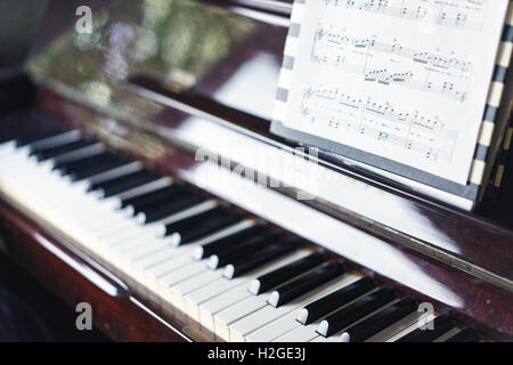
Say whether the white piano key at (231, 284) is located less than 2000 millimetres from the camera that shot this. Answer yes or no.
yes
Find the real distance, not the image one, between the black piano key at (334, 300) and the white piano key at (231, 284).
around 104 millimetres
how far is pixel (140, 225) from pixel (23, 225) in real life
around 163 millimetres
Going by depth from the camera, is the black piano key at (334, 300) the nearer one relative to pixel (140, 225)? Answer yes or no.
yes
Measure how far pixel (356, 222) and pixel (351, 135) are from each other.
around 92 millimetres
